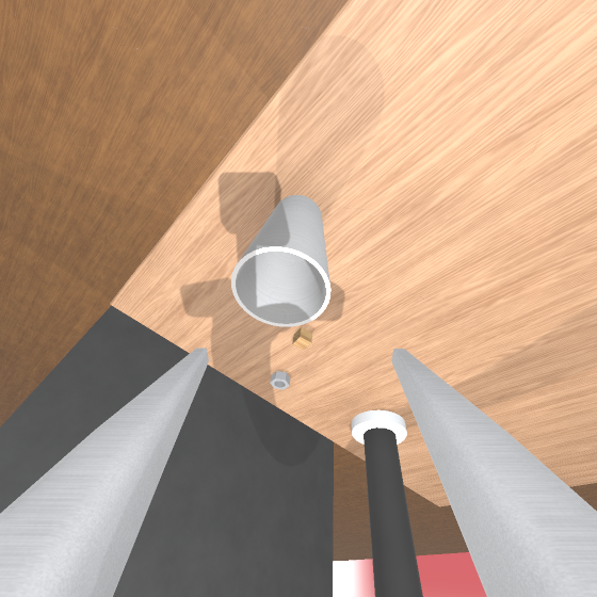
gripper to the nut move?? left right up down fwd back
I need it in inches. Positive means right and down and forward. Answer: (-1.2, +8.6, +9.3)
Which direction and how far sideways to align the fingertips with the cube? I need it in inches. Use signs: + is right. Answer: +0.1
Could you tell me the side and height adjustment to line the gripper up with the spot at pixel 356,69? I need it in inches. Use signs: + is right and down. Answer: (+1.6, -5.7)
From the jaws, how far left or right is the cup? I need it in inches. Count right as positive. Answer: -0.5
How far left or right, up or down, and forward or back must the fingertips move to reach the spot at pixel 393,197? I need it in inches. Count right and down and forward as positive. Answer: (+3.3, -2.2, +6.2)
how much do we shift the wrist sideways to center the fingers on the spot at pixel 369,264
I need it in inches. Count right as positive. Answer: +2.9
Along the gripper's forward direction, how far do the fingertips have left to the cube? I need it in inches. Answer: 7.6
